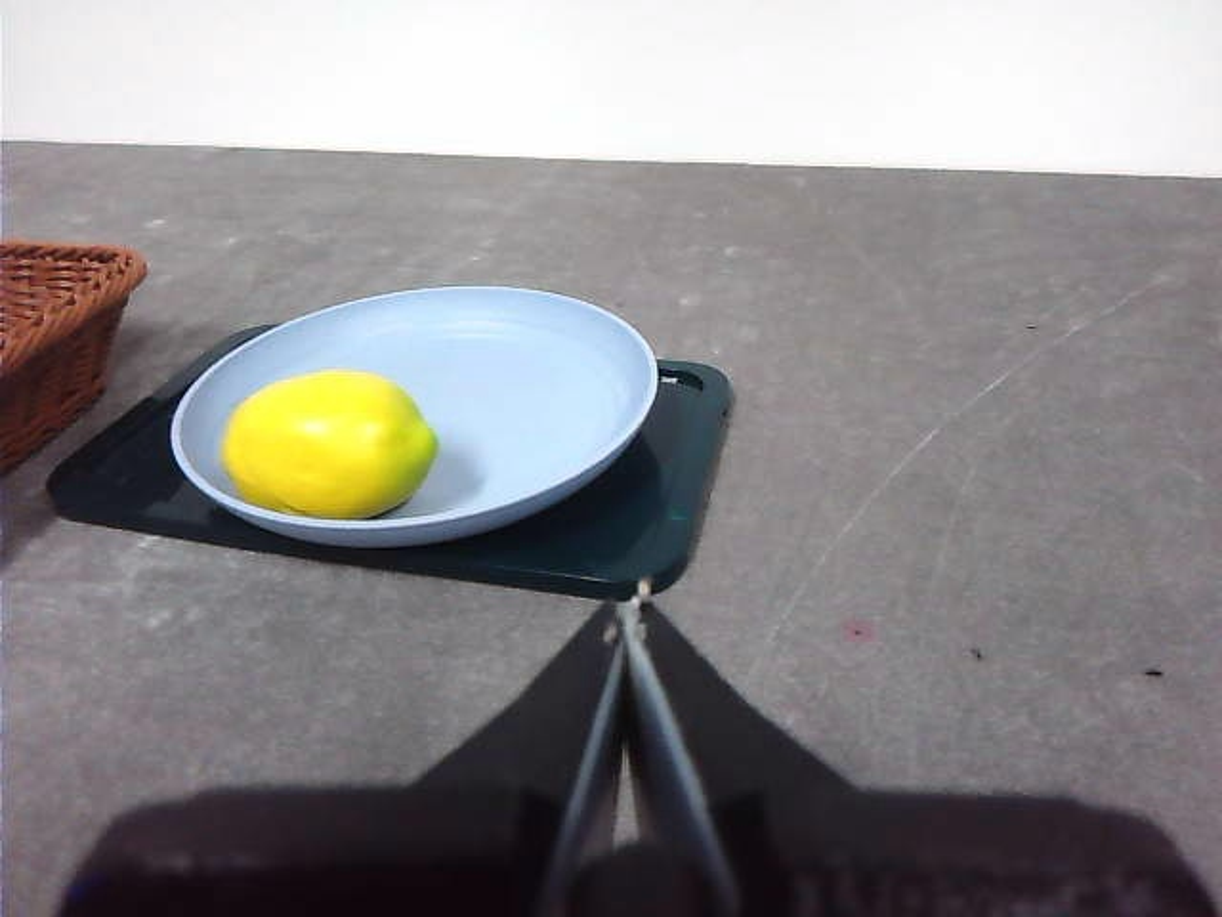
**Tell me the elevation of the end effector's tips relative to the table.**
The drop is 11.9 cm.

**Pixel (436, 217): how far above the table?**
Its height is 0.0 cm.

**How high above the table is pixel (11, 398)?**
It's 3.8 cm up.

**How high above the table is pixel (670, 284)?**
It's 0.0 cm up.

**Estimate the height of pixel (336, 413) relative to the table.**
It's 5.7 cm up.

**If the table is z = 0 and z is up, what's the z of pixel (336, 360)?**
Its height is 1.7 cm.

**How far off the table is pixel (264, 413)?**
It's 5.5 cm up.

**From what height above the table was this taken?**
It's 21.3 cm up.

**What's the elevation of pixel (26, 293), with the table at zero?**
It's 4.3 cm up.

